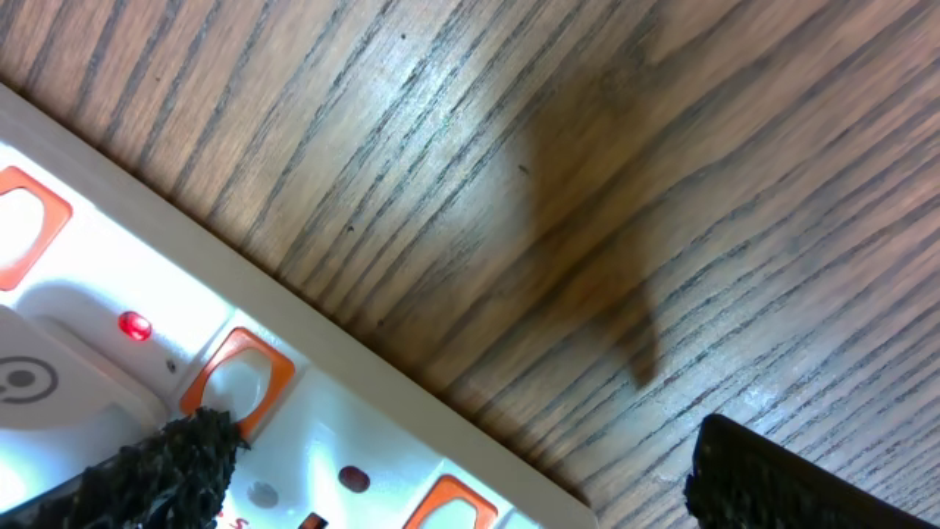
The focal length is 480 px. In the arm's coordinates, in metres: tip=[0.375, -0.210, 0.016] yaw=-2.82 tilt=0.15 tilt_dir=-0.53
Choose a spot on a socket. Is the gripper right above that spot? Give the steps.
Socket: at (88, 353)
Spot straight below the gripper: (474, 375)
Offset right in the image ≈ -0.072 m
Offset up in the image ≈ 0.018 m
Image right, in the arm's axes = (cos(yaw), sin(yaw)) = (cos(-2.82), sin(-2.82)) = (-0.949, -0.316)
Image up, in the arm's axes = (-sin(yaw), cos(yaw)) = (0.316, -0.949)
Move = offset right · image right + offset up · image up = -0.072 · (-0.949, -0.316) + 0.018 · (0.316, -0.949) = (0.074, 0.006) m
Goal = tip + move = (0.375, -0.210) + (0.074, 0.006) = (0.449, -0.204) m
Distance to move = √(0.074² + 0.006²) = 0.074 m
Lined up (within 0.02 m)? 0.074 ≥ 0.02, so no
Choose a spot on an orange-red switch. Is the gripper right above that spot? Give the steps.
Orange-red switch: at (241, 378)
Spot straight below the gripper: (474, 375)
Offset right in the image ≈ -0.046 m
Offset up in the image ≈ 0.009 m
Image right, in the arm's axes = (cos(yaw), sin(yaw)) = (cos(-2.82), sin(-2.82)) = (-0.949, -0.316)
Image up, in the arm's axes = (-sin(yaw), cos(yaw)) = (0.316, -0.949)
Move = offset right · image right + offset up · image up = -0.046 · (-0.949, -0.316) + 0.009 · (0.316, -0.949) = (0.046, 0.006) m
Goal = tip + move = (0.375, -0.210) + (0.046, 0.006) = (0.421, -0.204) m
Distance to move = √(0.046² + 0.006²) = 0.046 m
Lined up (within 0.02 m)? 0.046 ≥ 0.02, so no
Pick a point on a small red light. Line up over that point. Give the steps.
Small red light: at (135, 324)
Spot straight below the gripper: (474, 375)
Offset right in the image ≈ -0.067 m
Offset up in the image ≈ 0.020 m
Image right, in the arm's axes = (cos(yaw), sin(yaw)) = (cos(-2.82), sin(-2.82)) = (-0.949, -0.316)
Image up, in the arm's axes = (-sin(yaw), cos(yaw)) = (0.316, -0.949)
Move = offset right · image right + offset up · image up = -0.067 · (-0.949, -0.316) + 0.020 · (0.316, -0.949) = (0.070, 0.002) m
Goal = tip + move = (0.375, -0.210) + (0.070, 0.002) = (0.445, -0.208) m
Distance to move = √(0.070² + 0.002²) = 0.070 m
Lined up before the move (within 0.02 m)? 0.070 ≥ 0.02, so no
